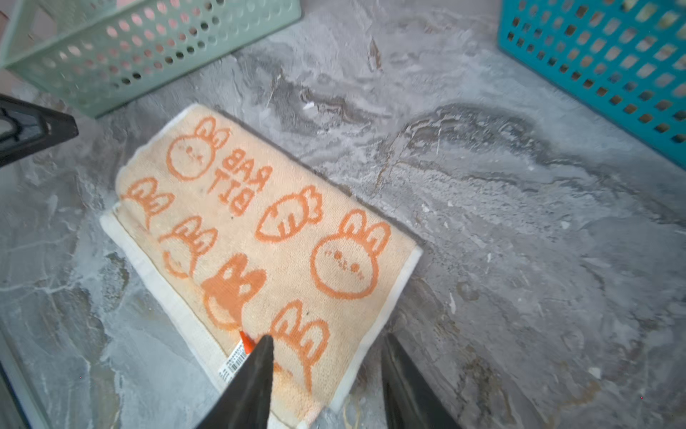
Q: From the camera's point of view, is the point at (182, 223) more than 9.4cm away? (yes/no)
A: yes
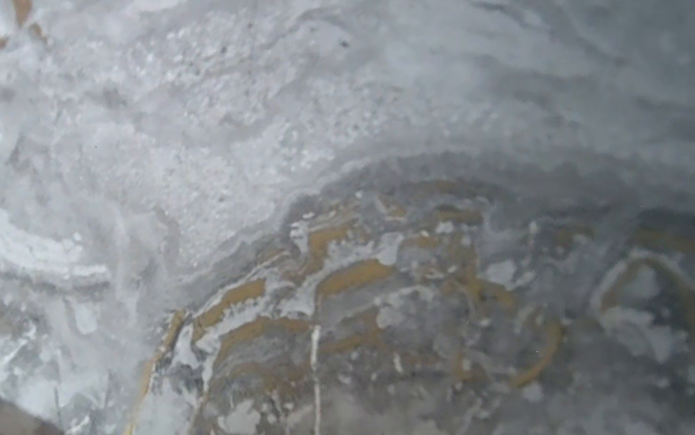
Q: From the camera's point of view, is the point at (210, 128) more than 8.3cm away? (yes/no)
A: yes
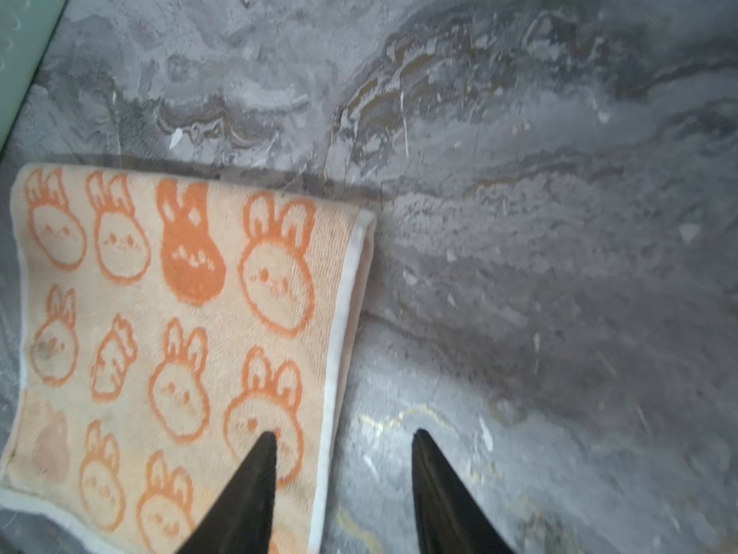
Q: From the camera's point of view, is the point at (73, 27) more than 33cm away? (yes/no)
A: no
